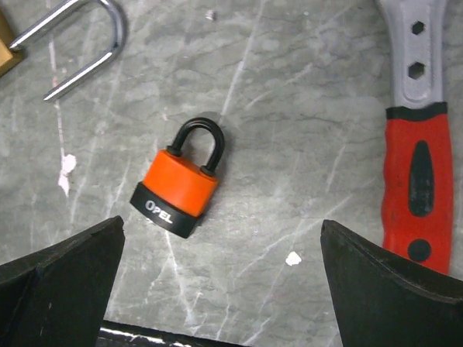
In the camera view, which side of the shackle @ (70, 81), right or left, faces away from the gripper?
Left.
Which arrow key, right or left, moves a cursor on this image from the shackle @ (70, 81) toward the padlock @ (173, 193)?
Right.
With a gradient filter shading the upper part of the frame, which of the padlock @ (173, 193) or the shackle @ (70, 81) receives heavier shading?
The shackle.
